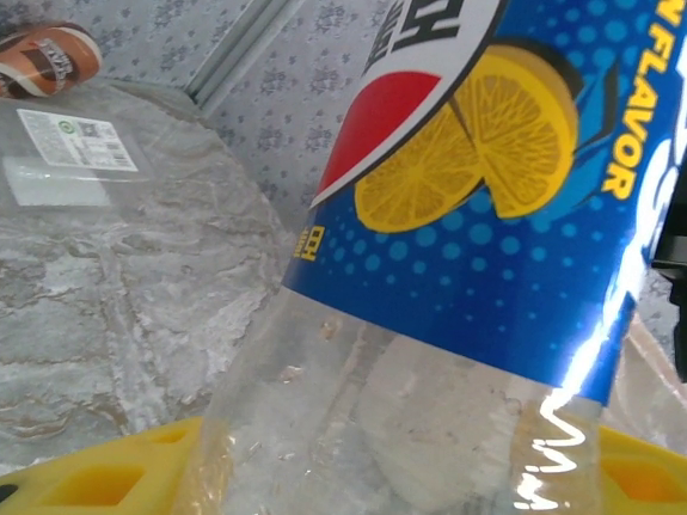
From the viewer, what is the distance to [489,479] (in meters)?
0.062

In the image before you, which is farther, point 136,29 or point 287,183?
point 287,183

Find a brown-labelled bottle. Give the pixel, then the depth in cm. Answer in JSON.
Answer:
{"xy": [36, 57], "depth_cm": 44.0}

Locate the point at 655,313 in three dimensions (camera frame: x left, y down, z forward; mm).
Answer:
(-415, 75, 604)

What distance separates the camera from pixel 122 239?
45.4cm

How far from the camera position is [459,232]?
0.211 ft

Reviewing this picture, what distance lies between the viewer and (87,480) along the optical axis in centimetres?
7.1

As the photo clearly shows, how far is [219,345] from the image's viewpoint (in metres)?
0.462

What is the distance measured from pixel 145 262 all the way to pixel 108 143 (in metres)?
0.115

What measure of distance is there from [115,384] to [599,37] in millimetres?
387

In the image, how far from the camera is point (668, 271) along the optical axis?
16.2cm

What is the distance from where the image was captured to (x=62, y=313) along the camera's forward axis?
365 mm

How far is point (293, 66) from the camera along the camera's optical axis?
0.722 metres

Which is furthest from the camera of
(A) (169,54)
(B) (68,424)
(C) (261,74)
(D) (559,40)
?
(C) (261,74)

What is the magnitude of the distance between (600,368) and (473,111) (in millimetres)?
40

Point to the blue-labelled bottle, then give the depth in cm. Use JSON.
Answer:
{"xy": [484, 251], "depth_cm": 6.3}

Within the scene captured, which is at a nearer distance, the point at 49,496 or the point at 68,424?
the point at 49,496

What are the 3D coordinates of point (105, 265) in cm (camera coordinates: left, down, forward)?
(21.1, 0.8, 42.2)

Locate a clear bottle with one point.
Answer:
[54, 155]

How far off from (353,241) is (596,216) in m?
0.034
